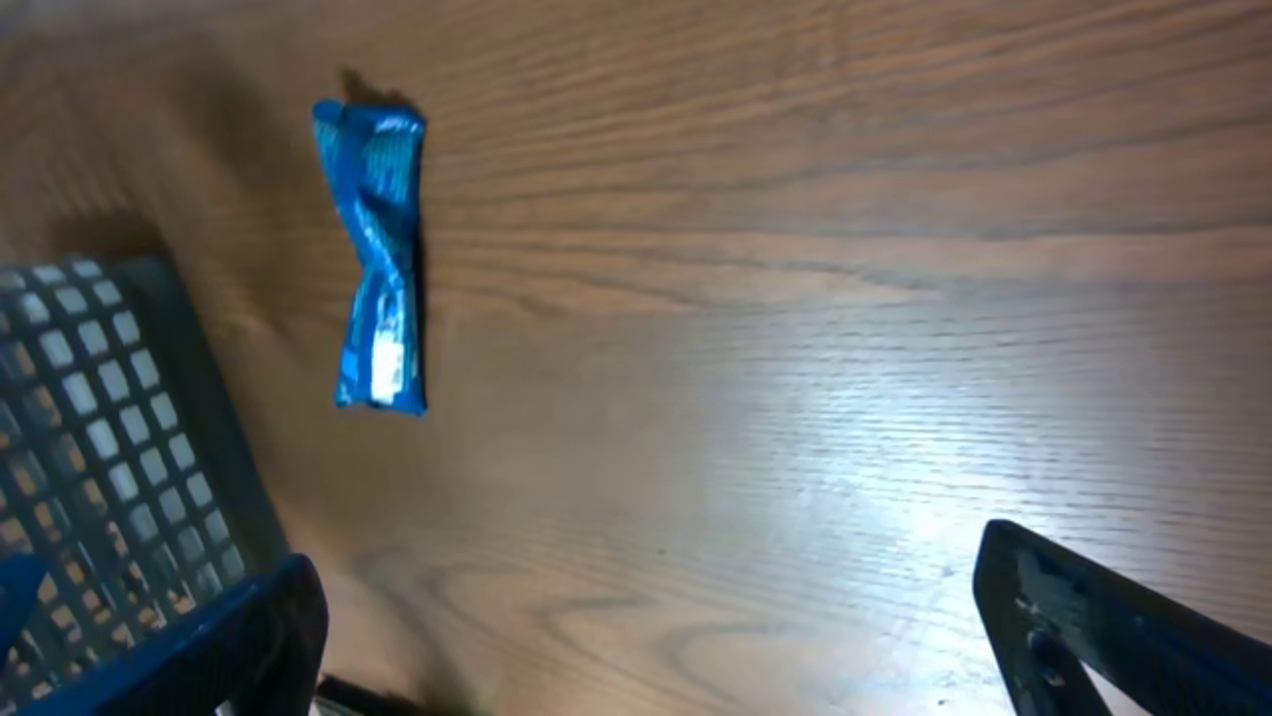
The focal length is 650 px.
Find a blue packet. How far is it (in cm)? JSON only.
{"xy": [368, 138], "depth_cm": 33.2}
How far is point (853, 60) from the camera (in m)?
0.230
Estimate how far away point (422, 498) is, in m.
0.466
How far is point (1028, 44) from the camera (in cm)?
20.5
